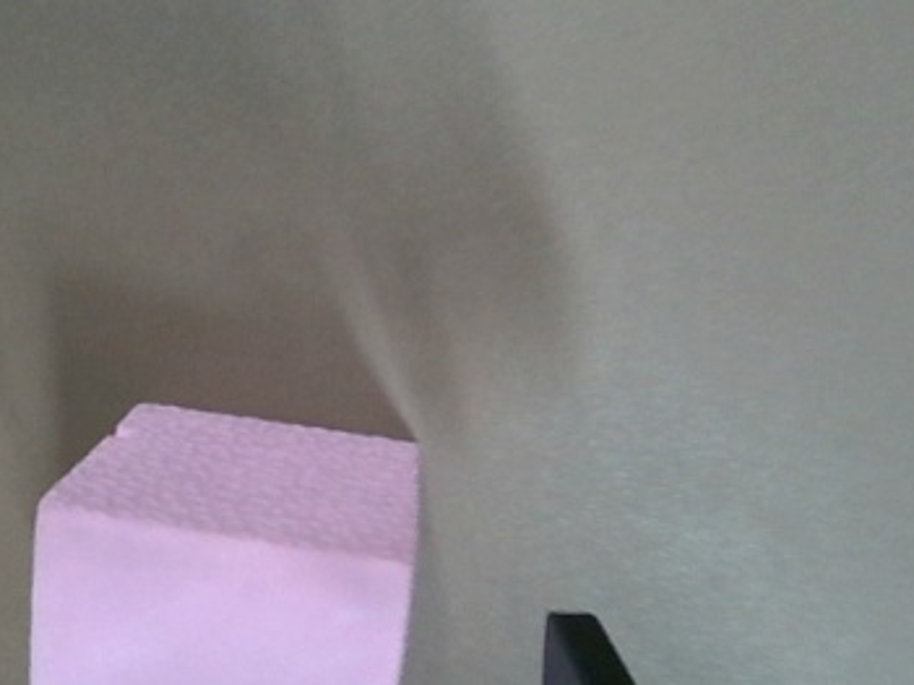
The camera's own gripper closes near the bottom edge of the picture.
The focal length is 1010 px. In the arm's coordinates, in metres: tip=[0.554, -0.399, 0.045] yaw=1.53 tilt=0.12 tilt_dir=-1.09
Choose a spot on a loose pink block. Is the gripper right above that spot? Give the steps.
Loose pink block: pixel (222, 670)
Going straight down, the gripper lands at: (249, 663)
Error right in the picture ≈ -0.003 m
Error up in the picture ≈ 0.004 m
Picture right, in the arm's axes = (cos(yaw), sin(yaw)) = (cos(1.53), sin(1.53)) = (0.041, 0.999)
Picture up, in the arm's axes = (-sin(yaw), cos(yaw)) = (-0.999, 0.041)
Move = error right × picture right + error up × picture up = -0.003 × (0.041, 0.999) + 0.004 × (-0.999, 0.041) = (-0.004, -0.003) m
Goal = tip + move = (0.554, -0.399) + (-0.004, -0.003) = (0.550, -0.402) m
Distance to move = √((-0.004)² + (-0.003)²) = 0.005 m
Lined up (within 0.02 m)? 0.005 < 0.02, so yes
